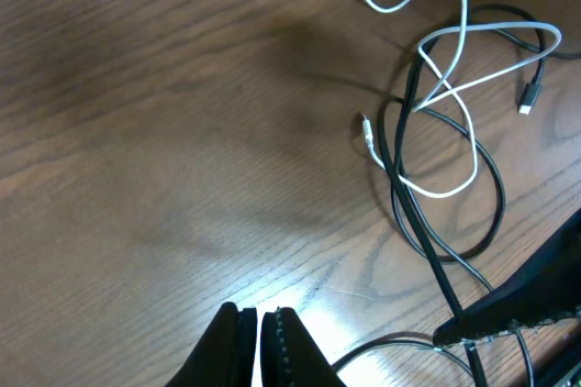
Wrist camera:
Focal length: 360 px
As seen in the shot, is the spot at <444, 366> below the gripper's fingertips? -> yes
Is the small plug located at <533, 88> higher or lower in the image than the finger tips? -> higher
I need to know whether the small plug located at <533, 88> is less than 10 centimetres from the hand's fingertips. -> no
